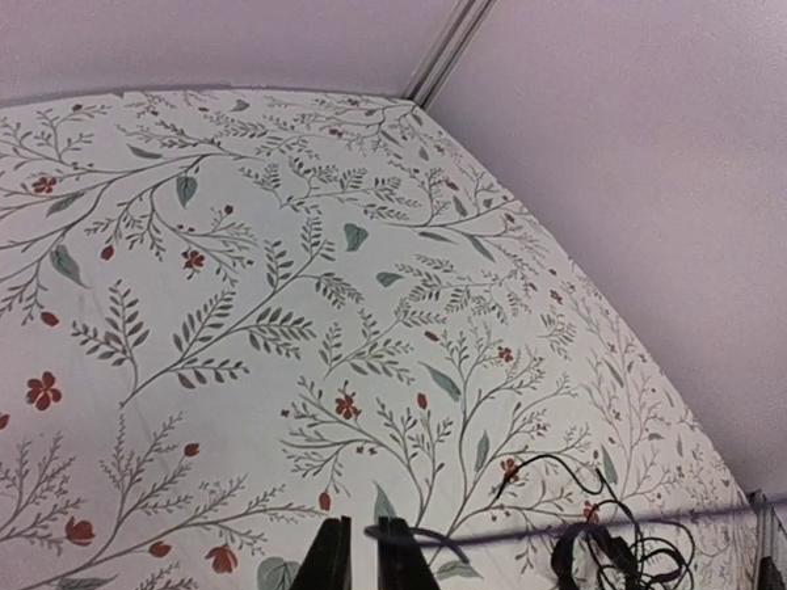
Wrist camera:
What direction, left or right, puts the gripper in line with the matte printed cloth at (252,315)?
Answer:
left
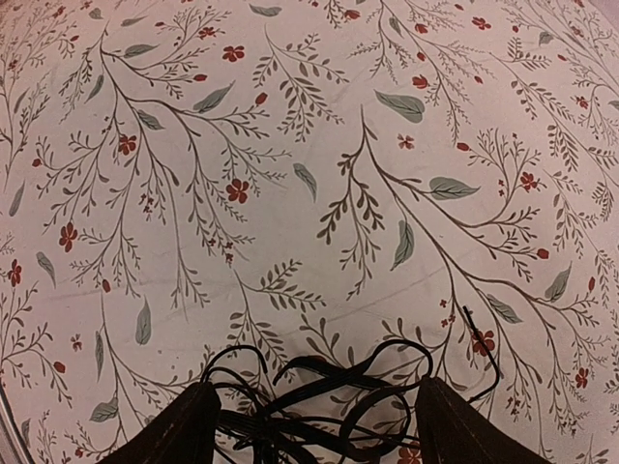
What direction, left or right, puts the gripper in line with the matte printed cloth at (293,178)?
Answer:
left
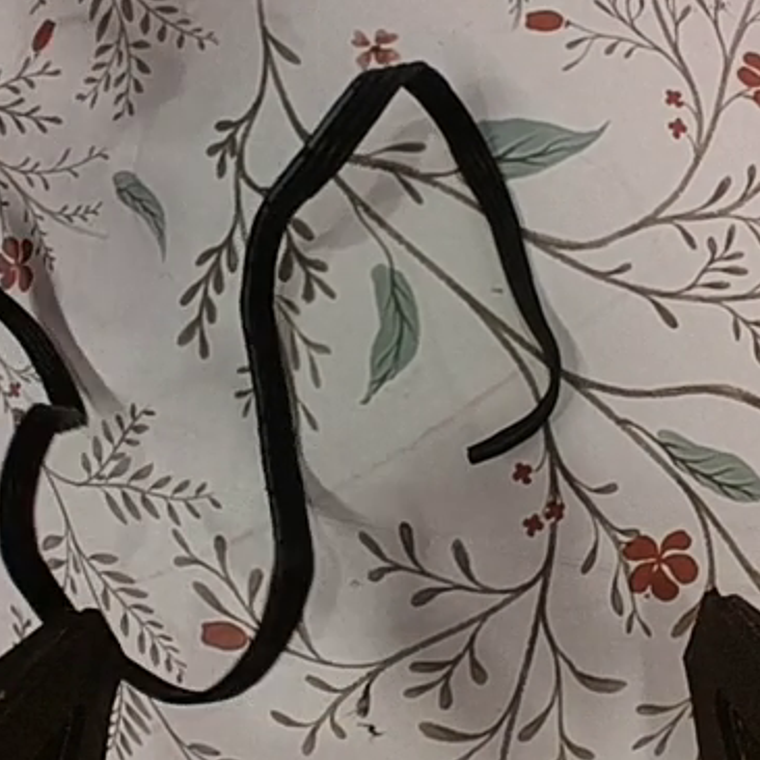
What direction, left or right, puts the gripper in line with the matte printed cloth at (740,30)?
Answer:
right
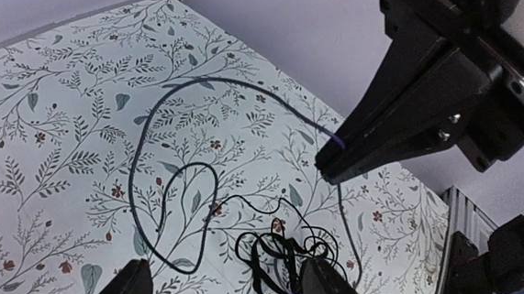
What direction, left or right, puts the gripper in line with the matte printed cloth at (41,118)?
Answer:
left
